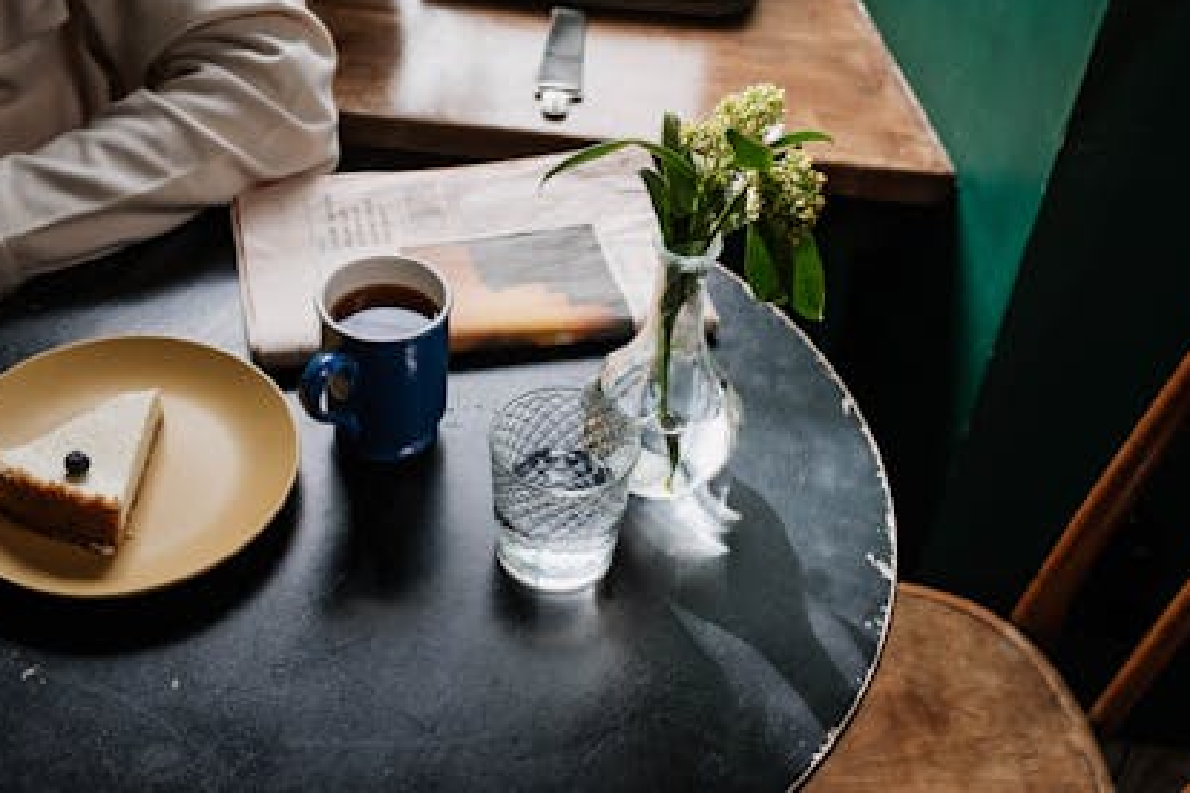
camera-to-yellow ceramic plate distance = 113.4 cm
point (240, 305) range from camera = 125.8 cm
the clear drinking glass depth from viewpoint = 111.1 cm
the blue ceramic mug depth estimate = 109.6 cm
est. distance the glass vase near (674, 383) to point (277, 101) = 36.1 cm
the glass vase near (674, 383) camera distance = 114.1 cm
